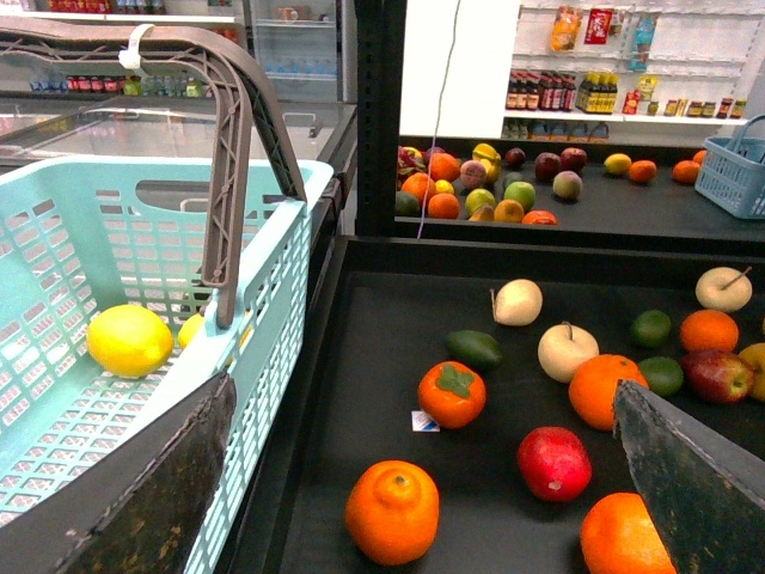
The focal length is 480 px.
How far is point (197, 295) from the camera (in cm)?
50.8
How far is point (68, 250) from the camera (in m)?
0.463
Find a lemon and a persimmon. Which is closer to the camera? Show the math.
Lemon: pixel (128, 340), depth ≈ 43.5 cm
Persimmon: pixel (452, 395), depth ≈ 60.1 cm
Compare the depths: 43.5 < 60.1
Closer to the camera: lemon
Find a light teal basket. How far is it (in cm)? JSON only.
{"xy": [72, 239], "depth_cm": 46.7}
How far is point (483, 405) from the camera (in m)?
0.622
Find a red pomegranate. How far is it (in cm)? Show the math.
Location: (554, 463)
Edges: (523, 479), (584, 449)
Apparent size = sqrt((584 - 523)^2 + (479 - 449)^2) = 68 px
True size ≈ 7.5 cm
Depth = focal length * true size / apparent size = 480 * 7.5 / 68 = 52.9 cm
